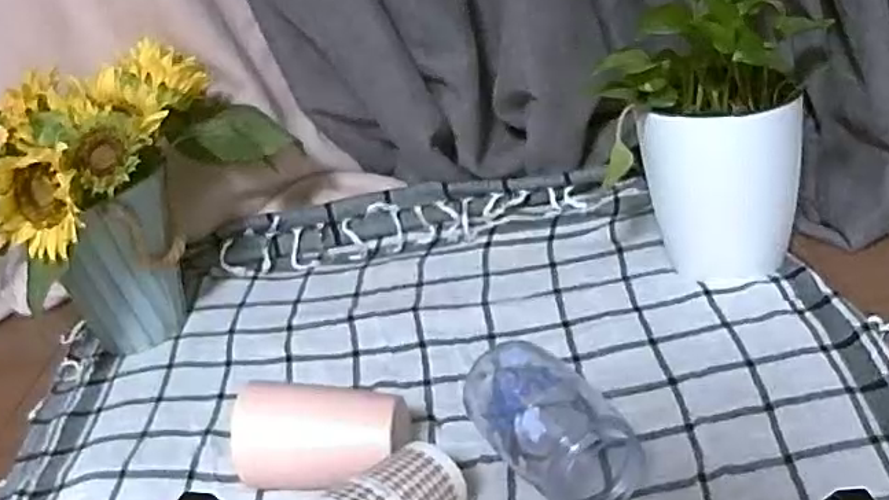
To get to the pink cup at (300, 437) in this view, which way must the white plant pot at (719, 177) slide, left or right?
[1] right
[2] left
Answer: 2
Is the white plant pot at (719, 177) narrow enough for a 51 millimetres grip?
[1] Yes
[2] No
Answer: 2
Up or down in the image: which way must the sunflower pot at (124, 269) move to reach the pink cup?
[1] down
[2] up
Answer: 1
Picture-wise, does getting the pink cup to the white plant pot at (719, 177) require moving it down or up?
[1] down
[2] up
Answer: 2
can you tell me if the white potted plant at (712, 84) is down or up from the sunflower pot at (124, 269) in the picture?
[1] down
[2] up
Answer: 2
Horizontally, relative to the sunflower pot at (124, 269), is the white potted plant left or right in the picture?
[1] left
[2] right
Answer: 2
